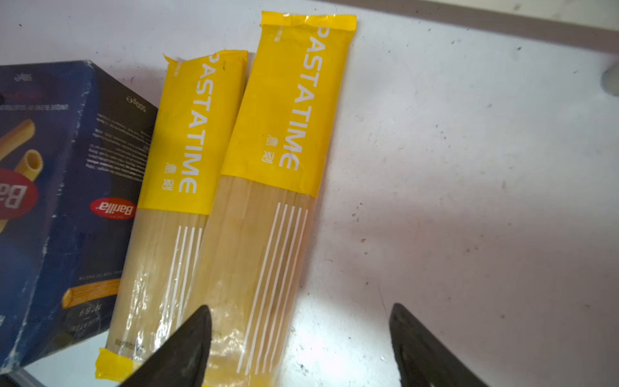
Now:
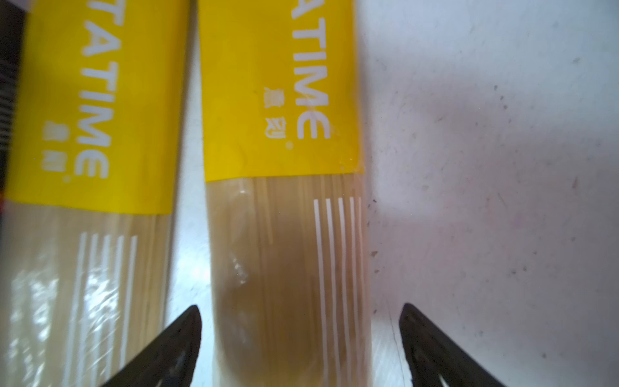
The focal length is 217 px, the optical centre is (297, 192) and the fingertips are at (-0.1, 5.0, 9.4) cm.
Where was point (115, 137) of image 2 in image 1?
[201, 170]
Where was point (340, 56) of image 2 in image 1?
[315, 128]
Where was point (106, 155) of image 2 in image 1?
[196, 180]
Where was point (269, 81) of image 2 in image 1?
[271, 132]
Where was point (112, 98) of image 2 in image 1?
[201, 148]
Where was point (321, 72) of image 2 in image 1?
[301, 134]
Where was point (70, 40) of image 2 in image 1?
[182, 120]
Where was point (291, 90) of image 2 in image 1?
[283, 140]
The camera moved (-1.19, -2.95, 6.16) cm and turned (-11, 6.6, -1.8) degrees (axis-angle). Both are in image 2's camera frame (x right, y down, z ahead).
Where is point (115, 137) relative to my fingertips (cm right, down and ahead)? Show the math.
Same point in image 1: (201, 170)
Lens distortion: small
With the camera's turn undone = (201, 170) rotated by (11, -6.6, 1.8) degrees = (166, 120)
Shift in x = 166 - 115 = 51 px
Pixels from centre = 166 - 297 = -131 px
Depth = (focal length · move right - pixels from centre · move ahead) / shift = (217 · (-1.19) - (-131) · 6.16) / 51 = (-258.23 - (-806.96)) / 51 = 548.73 / 51 = 10.8 cm
Right of the camera = (x - centre x) · depth / focal length = (115 - 297) · 10.8 / 217 = -9.1 cm
Down from the camera = (y - centre y) · depth / focal length = (137 - 192) · 10.8 / 217 = -2.7 cm
Offset = (right, down, depth) - fingertips = (-9.1, -2.7, 10.8) - (-0.1, 5.0, 9.4) = (-9.0, -7.7, 1.4) cm
Is that point where the fingertips would close? no
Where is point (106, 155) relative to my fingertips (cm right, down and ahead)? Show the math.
Same point in image 1: (196, 180)
Lens distortion: small
With the camera's turn undone = (196, 180) rotated by (11, -6.6, 1.8) degrees = (161, 131)
Shift in x = 161 - 106 = 55 px
Pixels from centre = 161 - 297 = -136 px
Depth = (focal length · move right - pixels from centre · move ahead) / shift = (217 · (-1.19) - (-136) · 6.16) / 55 = (-258.23 - (-837.76)) / 55 = 579.53 / 55 = 10.5 cm
Right of the camera = (x - centre x) · depth / focal length = (106 - 297) · 10.5 / 217 = -9.2 cm
Down from the camera = (y - centre y) · depth / focal length = (155 - 192) · 10.5 / 217 = -1.8 cm
Offset = (right, down, depth) - fingertips = (-9.2, -1.8, 10.5) - (-0.1, 5.0, 9.4) = (-9.1, -6.8, 1.1) cm
Is that point where the fingertips would close? no
